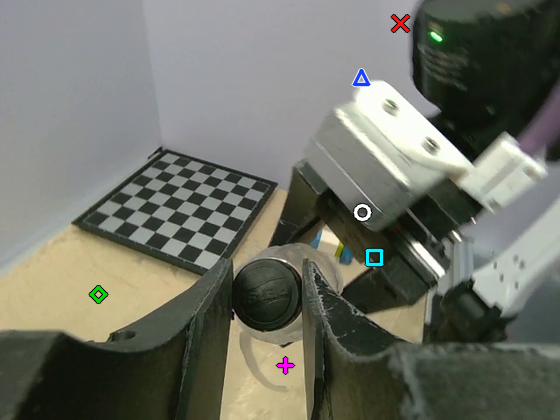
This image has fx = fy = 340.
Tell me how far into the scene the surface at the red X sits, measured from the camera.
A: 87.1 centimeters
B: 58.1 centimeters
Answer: B
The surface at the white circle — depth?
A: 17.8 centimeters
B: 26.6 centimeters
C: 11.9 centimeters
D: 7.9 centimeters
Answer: C
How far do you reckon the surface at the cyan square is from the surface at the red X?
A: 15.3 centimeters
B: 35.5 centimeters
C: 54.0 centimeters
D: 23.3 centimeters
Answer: C
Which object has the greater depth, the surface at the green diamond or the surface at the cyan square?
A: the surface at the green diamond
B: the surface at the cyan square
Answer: A
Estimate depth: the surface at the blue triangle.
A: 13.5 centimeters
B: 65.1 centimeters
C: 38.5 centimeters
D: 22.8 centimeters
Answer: B
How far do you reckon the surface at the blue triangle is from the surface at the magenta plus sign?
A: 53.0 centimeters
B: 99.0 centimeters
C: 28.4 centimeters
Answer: A
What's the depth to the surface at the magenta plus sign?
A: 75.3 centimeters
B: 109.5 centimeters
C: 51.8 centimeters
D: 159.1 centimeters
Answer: C
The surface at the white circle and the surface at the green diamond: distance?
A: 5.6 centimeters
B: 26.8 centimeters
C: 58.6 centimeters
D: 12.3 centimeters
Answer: C
